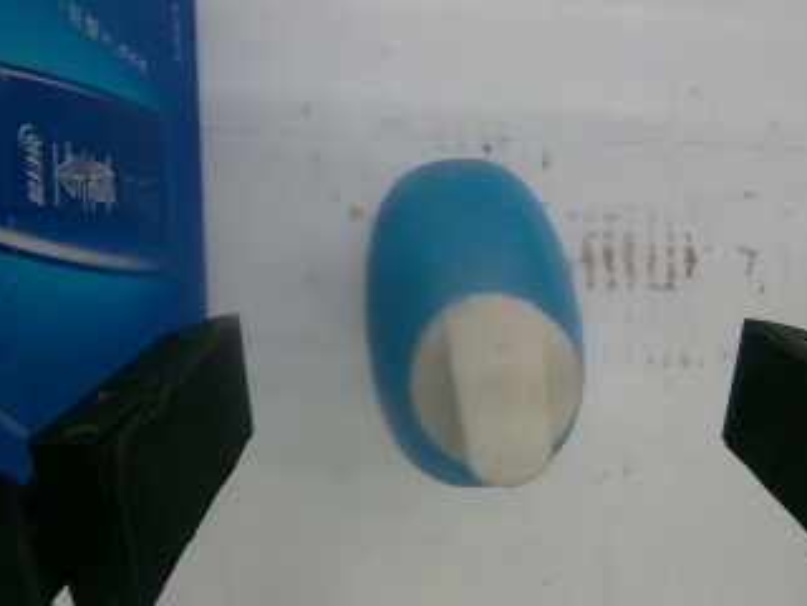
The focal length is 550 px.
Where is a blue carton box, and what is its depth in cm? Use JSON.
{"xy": [61, 215], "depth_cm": 16.4}
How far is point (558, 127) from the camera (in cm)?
28.6
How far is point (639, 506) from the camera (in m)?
0.31
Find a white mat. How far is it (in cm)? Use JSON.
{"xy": [679, 114], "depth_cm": 28.8}
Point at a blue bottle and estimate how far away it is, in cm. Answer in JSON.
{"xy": [475, 334], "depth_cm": 10.1}
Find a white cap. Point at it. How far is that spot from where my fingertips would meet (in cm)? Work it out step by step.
Where the fingertips would meet: pixel (478, 340), depth ≈ 11.4 cm
White cap: pixel (500, 387), depth ≈ 9.7 cm
Ahead = object depth - fingertip depth = 9.7 - 11.4 = -1.7 cm
Right of the fingertips ≈ 0.3 cm
Down from the fingertips ≈ 0.7 cm
Distance = sqrt(ahead^2 + right^2 + down^2) = sqrt((-1.7)^2 + 0.3^2 + 0.7^2) = 1.9 cm
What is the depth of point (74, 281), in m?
0.17
